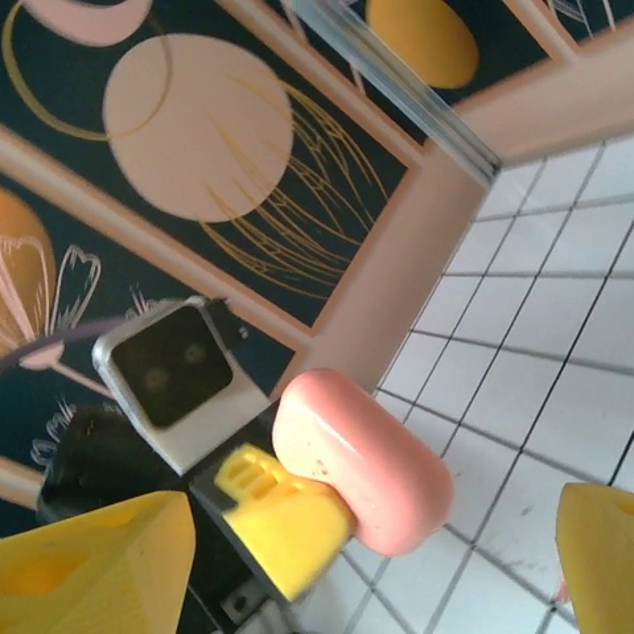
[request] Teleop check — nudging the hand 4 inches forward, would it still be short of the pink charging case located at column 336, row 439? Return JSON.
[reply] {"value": false}
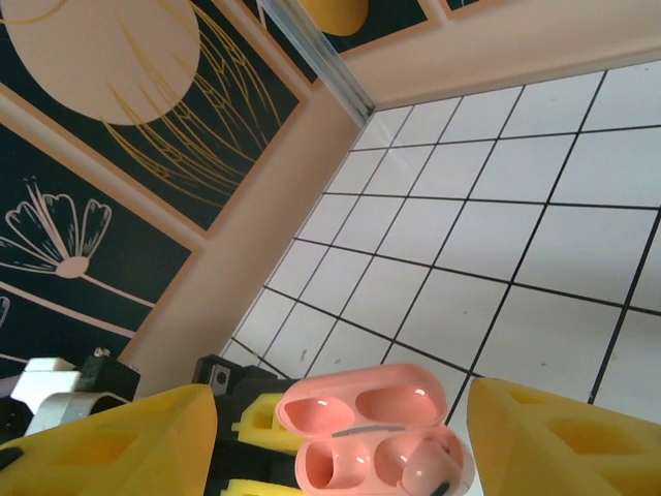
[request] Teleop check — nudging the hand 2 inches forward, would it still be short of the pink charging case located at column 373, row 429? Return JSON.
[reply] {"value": false}
